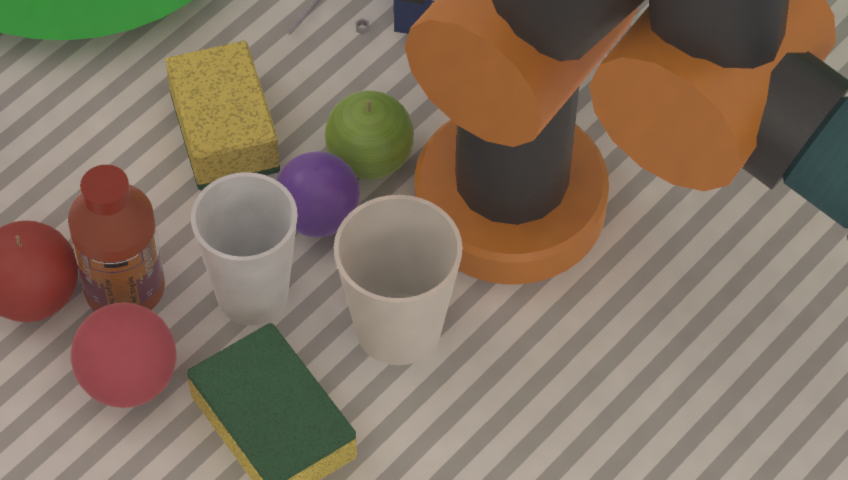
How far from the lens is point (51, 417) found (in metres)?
1.44

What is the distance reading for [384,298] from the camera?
54.22 inches

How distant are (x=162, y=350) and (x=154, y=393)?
0.03 m

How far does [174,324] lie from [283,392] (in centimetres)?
10.8

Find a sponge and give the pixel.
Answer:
[222, 113]

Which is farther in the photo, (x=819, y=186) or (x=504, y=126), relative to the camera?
(x=504, y=126)

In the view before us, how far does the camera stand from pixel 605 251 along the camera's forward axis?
1.51 metres

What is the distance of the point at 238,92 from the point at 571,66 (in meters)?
0.29

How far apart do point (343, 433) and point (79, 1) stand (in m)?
0.42

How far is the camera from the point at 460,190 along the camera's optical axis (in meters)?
1.49

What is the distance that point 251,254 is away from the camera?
149.1 cm

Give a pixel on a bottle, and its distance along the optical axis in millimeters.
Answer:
(115, 241), 1410 millimeters

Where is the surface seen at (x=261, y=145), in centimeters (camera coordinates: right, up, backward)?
(-11.0, 6.4, -151.5)

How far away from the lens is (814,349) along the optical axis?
1.47 meters

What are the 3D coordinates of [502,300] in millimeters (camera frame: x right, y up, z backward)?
(52, -40, -1491)

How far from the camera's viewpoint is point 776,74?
124.6 centimetres

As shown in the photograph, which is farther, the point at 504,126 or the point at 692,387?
the point at 692,387

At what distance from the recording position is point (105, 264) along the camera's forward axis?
142.4 centimetres

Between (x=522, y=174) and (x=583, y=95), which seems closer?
(x=522, y=174)
